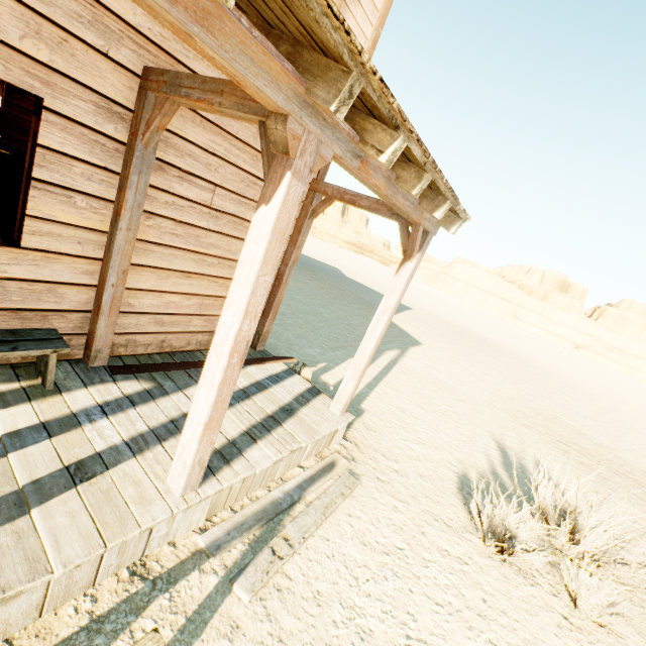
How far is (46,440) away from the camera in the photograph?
238cm

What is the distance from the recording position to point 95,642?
1.84 meters

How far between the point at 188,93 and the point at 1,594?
3.12 metres

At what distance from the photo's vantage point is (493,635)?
2.84 meters

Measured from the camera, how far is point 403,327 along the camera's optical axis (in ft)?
51.3

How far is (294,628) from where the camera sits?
2293 millimetres

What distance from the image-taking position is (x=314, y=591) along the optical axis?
258 centimetres

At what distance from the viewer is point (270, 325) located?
527 cm

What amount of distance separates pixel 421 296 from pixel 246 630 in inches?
1798

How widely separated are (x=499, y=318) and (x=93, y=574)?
282ft

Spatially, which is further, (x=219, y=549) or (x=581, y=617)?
(x=581, y=617)

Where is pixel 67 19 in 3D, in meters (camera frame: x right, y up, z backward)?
(-1.77, 2.10, -2.24)

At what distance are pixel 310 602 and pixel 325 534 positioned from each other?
2.10 ft

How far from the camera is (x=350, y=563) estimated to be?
9.62 feet

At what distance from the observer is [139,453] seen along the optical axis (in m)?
2.60

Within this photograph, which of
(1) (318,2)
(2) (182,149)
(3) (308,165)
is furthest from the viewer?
(2) (182,149)

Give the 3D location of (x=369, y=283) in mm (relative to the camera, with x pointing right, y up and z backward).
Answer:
(4564, 3877, -31406)

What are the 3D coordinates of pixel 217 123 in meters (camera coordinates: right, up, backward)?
(-1.09, 2.05, -3.32)

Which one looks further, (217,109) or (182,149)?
(182,149)

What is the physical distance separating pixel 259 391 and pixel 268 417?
1.75 feet

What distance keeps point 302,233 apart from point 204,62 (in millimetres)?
2279

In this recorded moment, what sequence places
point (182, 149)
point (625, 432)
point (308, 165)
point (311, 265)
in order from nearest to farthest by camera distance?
point (308, 165), point (182, 149), point (625, 432), point (311, 265)

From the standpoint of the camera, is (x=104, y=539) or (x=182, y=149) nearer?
(x=104, y=539)
